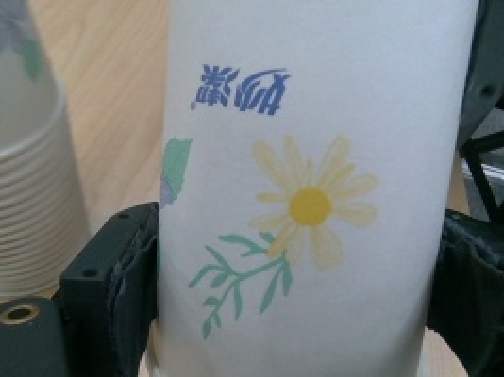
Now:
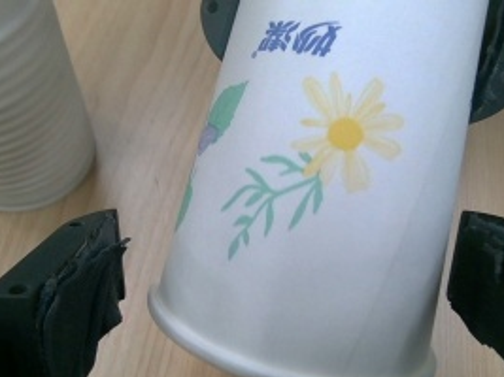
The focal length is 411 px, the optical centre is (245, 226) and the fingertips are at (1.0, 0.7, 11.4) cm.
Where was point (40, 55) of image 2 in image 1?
[52, 161]
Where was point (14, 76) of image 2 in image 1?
[27, 178]
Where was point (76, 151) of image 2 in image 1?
[73, 242]
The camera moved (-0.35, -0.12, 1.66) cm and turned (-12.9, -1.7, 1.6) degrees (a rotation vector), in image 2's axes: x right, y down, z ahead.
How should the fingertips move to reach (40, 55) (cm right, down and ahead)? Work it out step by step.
In image 1: (52, 161)
Lens distortion: small, but the shift is too small to rely on once the turn is undone
Depth ≈ 14.3 cm
Right of the camera = (x - centre x) * depth / focal length = (40 - 245) * 14.3 / 411 = -7.1 cm
Down from the camera = (y - centre y) * depth / focal length = (55 - 226) * 14.3 / 411 = -5.9 cm
From the fingertips = (right, down, depth) - fingertips = (-7.1, -5.9, 14.3) - (1.0, 0.7, 11.4) = (-8.1, -6.6, 2.9) cm
If I closed now, would that point be between the fingertips? no
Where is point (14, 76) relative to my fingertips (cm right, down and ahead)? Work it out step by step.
In image 1: (27, 178)
Lens distortion: small
Corrected for the turn = (27, 178) rotated by (12.9, 1.7, -1.6) degrees = (29, 88)
Parallax in x = 29 - 14 = 15 px
Pixels from centre = 29 - 245 = -216 px
Depth = (focal length * move right - pixels from centre * move ahead) / parallax = (411 * (-0.35) - (-216) * 1.66) / 15 = (-143.85 - (-358.56)) / 15 = 214.71 / 15 = 14.3 cm
Right of the camera = (x - centre x) * depth / focal length = (14 - 245) * 14.3 / 411 = -8.0 cm
Down from the camera = (y - centre y) * depth / focal length = (76 - 226) * 14.3 / 411 = -5.2 cm
From the fingertips = (right, down, depth) - fingertips = (-8.0, -5.2, 14.3) - (1.0, 0.7, 11.4) = (-9.0, -5.9, 2.9) cm
If I closed now, would that point be between the fingertips? no
